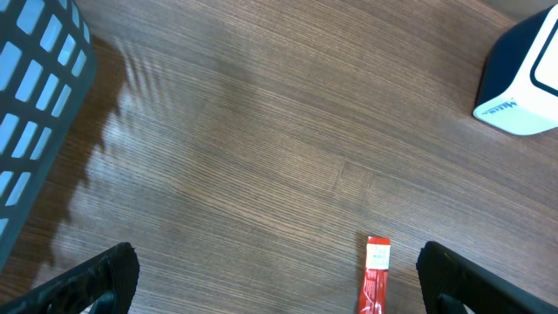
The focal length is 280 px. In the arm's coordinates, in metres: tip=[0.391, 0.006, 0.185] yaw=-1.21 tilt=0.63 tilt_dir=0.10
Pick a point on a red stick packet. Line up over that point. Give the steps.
Red stick packet: at (377, 269)
Going straight down, the gripper lands at: (242, 219)
Gap right in the picture ≈ 0.147 m
Gap up in the picture ≈ -0.055 m
Picture right, in the arm's axes = (cos(yaw), sin(yaw)) = (cos(-1.21), sin(-1.21)) = (0.353, -0.936)
Picture up, in the arm's axes = (-sin(yaw), cos(yaw)) = (0.936, 0.353)
Move = gap right · picture right + gap up · picture up = 0.147 · (0.353, -0.936) + (-0.055) · (0.936, 0.353) = (0.000, -0.157) m
Target = tip + move = (0.391, 0.006) + (0.000, -0.157) = (0.391, -0.151) m
Distance to move = √(0.000² + (-0.157)²) = 0.157 m
Already lined up (within 0.02 m)? 0.157 ≥ 0.02, so no
